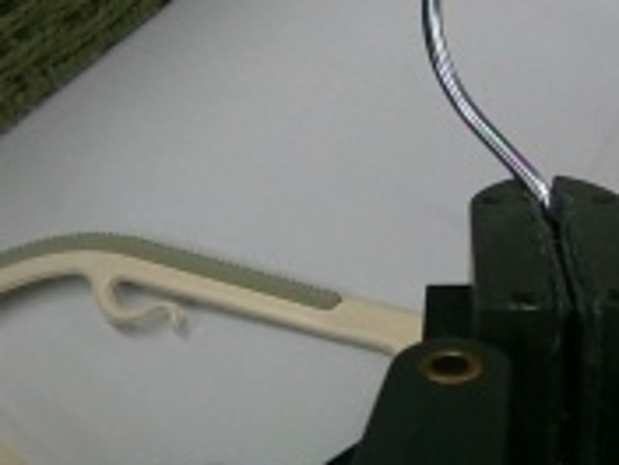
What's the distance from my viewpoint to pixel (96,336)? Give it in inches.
approximately 8.9 in

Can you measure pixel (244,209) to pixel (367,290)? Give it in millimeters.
approximately 51 mm

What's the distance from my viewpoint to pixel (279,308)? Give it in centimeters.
approximately 20.5 cm

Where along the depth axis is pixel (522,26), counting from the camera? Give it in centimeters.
approximately 23.9 cm

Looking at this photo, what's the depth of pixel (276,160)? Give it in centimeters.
approximately 24.2 cm

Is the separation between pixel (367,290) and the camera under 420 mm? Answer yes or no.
yes

